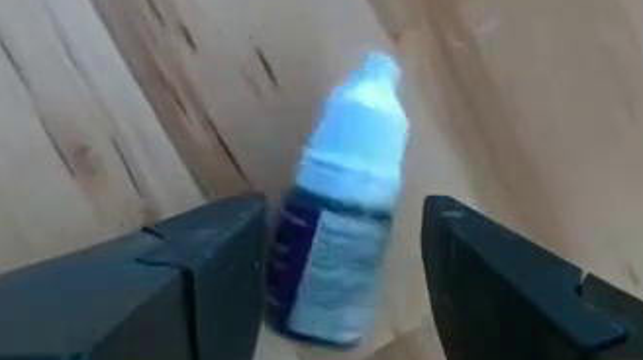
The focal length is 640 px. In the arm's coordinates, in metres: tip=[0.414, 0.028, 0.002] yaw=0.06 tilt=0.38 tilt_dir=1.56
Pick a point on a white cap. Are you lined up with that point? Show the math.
White cap: pixel (355, 145)
Where the gripper would land: (353, 221)
Offset right in the picture ~ 0.000 m
Offset up in the picture ~ 0.013 m
Picture right, in the arm's axes = (cos(yaw), sin(yaw)) = (cos(0.06), sin(0.06)) = (0.998, 0.060)
Picture up, in the arm's axes = (-sin(yaw), cos(yaw)) = (-0.060, 0.998)
Move = offset right * picture right + offset up * picture up = 0.000 * (0.998, 0.060) + 0.013 * (-0.060, 0.998) = (-0.001, 0.013) m
Goal = tip + move = (0.414, 0.028) + (-0.001, 0.013) = (0.413, 0.041) m
Distance to move = sqrt((-0.001)**2 + 0.013**2) = 0.013 m
Lined up (within 0.02 m)? 0.013 < 0.02, so yes
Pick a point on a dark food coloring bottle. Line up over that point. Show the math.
Dark food coloring bottle: pixel (334, 218)
Where the gripper would land: (353, 221)
Offset right in the picture ~ -0.004 m
Offset up in the picture ~ 0.002 m
Picture right, in the arm's axes = (cos(yaw), sin(yaw)) = (cos(0.06), sin(0.06)) = (0.998, 0.060)
Picture up, in the arm's axes = (-sin(yaw), cos(yaw)) = (-0.060, 0.998)
Move = offset right * picture right + offset up * picture up = -0.004 * (0.998, 0.060) + 0.002 * (-0.060, 0.998) = (-0.004, 0.002) m
Goal = tip + move = (0.414, 0.028) + (-0.004, 0.002) = (0.410, 0.030) m
Distance to move = sqrt((-0.004)**2 + 0.002**2) = 0.004 m
Lined up before the move (within 0.02 m)? 0.004 < 0.02, so yes
